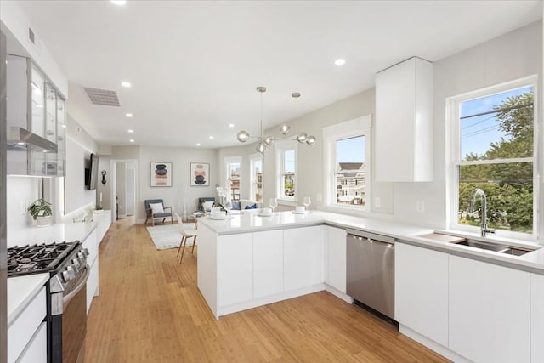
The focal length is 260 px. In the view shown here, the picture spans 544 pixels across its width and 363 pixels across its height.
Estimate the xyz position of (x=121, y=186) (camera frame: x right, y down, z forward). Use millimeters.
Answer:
(-5889, 199, 10250)

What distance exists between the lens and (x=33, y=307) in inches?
52.4

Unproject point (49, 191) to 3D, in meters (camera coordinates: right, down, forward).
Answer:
(-2.75, 0.13, 3.25)

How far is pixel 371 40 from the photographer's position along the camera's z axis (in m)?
2.34

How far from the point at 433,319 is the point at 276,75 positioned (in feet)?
9.37

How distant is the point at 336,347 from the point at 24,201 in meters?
3.32

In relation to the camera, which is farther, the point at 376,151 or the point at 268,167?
the point at 268,167

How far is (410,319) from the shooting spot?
2346 millimetres

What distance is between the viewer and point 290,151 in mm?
5406

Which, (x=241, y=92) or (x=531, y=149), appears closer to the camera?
(x=531, y=149)

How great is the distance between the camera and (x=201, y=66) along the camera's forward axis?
2855 millimetres

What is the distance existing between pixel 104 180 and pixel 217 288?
804cm

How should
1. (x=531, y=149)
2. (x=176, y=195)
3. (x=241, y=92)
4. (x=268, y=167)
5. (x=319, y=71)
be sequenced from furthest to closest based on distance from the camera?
(x=176, y=195)
(x=268, y=167)
(x=241, y=92)
(x=319, y=71)
(x=531, y=149)

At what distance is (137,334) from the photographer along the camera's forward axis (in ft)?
8.10

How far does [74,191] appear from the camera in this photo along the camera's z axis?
16.0 feet

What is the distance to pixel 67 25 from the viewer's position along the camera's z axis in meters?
2.10

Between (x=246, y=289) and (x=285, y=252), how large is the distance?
23.4 inches

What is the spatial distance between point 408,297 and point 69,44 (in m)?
3.83

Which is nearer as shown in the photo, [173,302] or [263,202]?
[173,302]

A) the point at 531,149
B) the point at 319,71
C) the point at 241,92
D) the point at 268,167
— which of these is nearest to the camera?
the point at 531,149

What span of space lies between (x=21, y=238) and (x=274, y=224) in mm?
2356

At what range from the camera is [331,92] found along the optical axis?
3.66 meters

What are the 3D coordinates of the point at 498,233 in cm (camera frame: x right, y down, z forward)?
(202, 46, 234)
